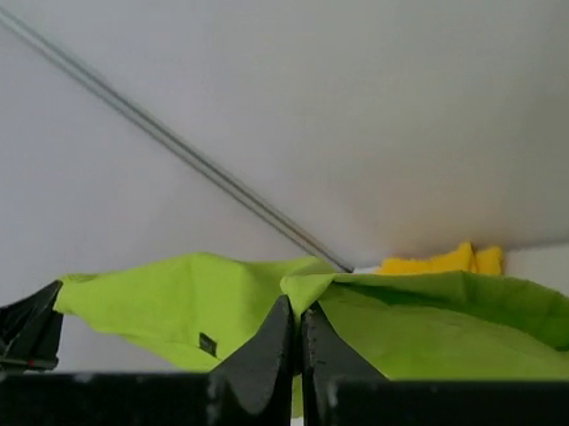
please estimate depth for the point at (385,250) -> 104.3 cm
From where the camera sits, does the point at (466,214) lie nearer than the point at (217,41)? -> nope
For this image, determine the depth of the point at (100,32). -> 77.8 cm
Give me the range from the camera to the point at (7,29). -> 85.3 cm
Please give distance of the point at (107,221) from the point at (100,32). -> 32.8 cm
From where this photo was taken, how far away is the point at (487,246)? -> 86.2 cm
Tell me how far it is between the point at (466,214) and the point at (217,41). -> 46.8 cm
So is the point at (107,221) further from the camera than 60 cm, would you say? -> yep
